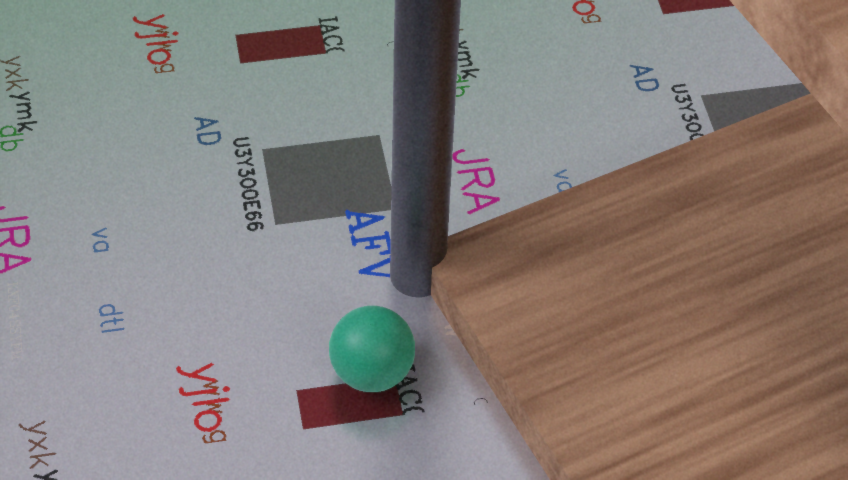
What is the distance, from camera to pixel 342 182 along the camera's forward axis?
692mm

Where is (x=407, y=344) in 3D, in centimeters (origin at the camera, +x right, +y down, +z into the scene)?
(-0.6, 3.5, 61.9)

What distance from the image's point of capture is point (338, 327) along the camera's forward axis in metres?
0.621

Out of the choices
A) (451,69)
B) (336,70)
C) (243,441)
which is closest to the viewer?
(451,69)

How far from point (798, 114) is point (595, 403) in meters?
0.157

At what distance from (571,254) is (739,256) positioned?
0.060 m

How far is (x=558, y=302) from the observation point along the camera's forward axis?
25.18 inches

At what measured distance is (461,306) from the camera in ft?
2.092

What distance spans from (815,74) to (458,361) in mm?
288

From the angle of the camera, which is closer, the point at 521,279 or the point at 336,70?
the point at 521,279

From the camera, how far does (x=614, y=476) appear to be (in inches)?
23.48

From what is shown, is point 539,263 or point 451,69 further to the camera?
point 539,263

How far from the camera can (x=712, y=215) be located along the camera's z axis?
0.666 metres

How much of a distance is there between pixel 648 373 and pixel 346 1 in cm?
22.2

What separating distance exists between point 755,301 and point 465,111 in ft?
0.471

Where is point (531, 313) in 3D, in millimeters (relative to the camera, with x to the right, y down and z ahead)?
(37, 25, 636)

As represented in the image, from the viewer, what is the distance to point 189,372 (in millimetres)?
637

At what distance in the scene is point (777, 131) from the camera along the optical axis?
0.692 metres

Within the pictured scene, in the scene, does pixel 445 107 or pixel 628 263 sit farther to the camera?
pixel 628 263

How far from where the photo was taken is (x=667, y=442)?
0.605 metres

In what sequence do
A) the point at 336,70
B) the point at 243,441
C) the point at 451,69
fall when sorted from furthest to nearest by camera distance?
the point at 336,70, the point at 243,441, the point at 451,69

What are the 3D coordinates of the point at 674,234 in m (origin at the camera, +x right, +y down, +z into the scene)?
(0.090, -0.002, 0.660)
